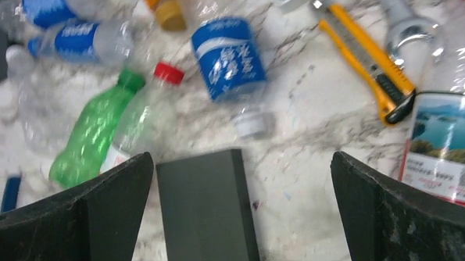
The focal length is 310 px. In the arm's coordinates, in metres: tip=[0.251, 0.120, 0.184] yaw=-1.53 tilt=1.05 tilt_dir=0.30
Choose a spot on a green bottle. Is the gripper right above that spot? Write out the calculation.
Green bottle: pixel (76, 164)
Going straight down, the gripper lands at: (317, 159)
Error right in the picture ≈ -0.262 m
Error up in the picture ≈ -0.003 m
Picture right, in the arm's axes = (cos(yaw), sin(yaw)) = (cos(-1.53), sin(-1.53)) = (0.041, -0.999)
Picture up, in the arm's axes = (-sin(yaw), cos(yaw)) = (0.999, 0.041)
Move = error right · picture right + error up · picture up = -0.262 · (0.041, -0.999) + (-0.003) · (0.999, 0.041) = (-0.014, 0.262) m
New position = tip + move = (0.251, 0.120) + (-0.014, 0.262) = (0.237, 0.382) m
Length of the move = √((-0.014)² + 0.262²) = 0.262 m
Lined up (within 0.02 m)? 0.262 ≥ 0.02, so no
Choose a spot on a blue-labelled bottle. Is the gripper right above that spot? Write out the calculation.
Blue-labelled bottle: pixel (227, 51)
Going straight down, the gripper lands at: (317, 159)
Error right in the picture ≈ -0.067 m
Error up in the picture ≈ 0.101 m
Picture right, in the arm's axes = (cos(yaw), sin(yaw)) = (cos(-1.53), sin(-1.53)) = (0.041, -0.999)
Picture up, in the arm's axes = (-sin(yaw), cos(yaw)) = (0.999, 0.041)
Move = error right · picture right + error up · picture up = -0.067 · (0.041, -0.999) + 0.101 · (0.999, 0.041) = (0.098, 0.071) m
New position = tip + move = (0.251, 0.120) + (0.098, 0.071) = (0.349, 0.191) m
Length of the move = √(0.098² + 0.071²) = 0.121 m
Lined up (within 0.02 m)? 0.121 ≥ 0.02, so no
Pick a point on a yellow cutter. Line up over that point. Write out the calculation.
Yellow cutter: pixel (393, 90)
Going straight down, the gripper lands at: (317, 159)
Error right in the picture ≈ 0.072 m
Error up in the picture ≈ 0.058 m
Picture right, in the arm's axes = (cos(yaw), sin(yaw)) = (cos(-1.53), sin(-1.53)) = (0.041, -0.999)
Picture up, in the arm's axes = (-sin(yaw), cos(yaw)) = (0.999, 0.041)
Move = error right · picture right + error up · picture up = 0.072 · (0.041, -0.999) + 0.058 · (0.999, 0.041) = (0.061, -0.070) m
New position = tip + move = (0.251, 0.120) + (0.061, -0.070) = (0.312, 0.050) m
Length of the move = √(0.061² + (-0.070)²) = 0.093 m
Lined up to begin with (within 0.02 m)? 0.093 ≥ 0.02, so no
